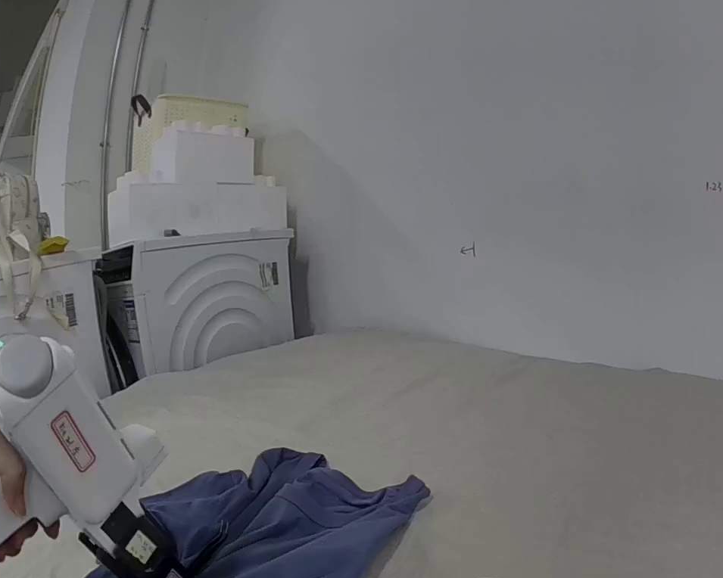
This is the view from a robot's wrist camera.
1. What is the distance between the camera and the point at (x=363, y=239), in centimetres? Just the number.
142.4
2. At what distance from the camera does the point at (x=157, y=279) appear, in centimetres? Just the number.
108.0
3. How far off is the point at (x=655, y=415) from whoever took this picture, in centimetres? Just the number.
54.7
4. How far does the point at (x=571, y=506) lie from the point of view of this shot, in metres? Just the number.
0.350
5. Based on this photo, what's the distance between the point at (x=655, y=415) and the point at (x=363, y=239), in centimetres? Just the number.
104.9
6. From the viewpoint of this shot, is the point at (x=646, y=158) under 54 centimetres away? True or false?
False
